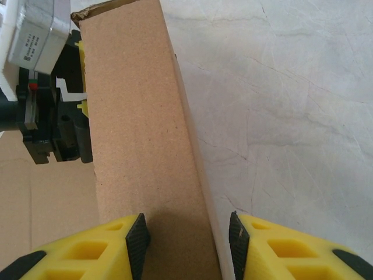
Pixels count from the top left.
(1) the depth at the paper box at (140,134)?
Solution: I'd estimate 10.9 cm.
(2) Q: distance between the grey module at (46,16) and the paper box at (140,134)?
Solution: 8.5 cm or so.
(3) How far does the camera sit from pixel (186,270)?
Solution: About 9.0 cm.
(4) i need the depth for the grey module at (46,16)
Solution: Maybe 12.3 cm.
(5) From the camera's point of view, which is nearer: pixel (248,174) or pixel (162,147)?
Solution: Pixel (162,147) is closer to the camera.
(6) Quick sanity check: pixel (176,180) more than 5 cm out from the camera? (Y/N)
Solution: Y
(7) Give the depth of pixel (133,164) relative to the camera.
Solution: About 10.5 cm.
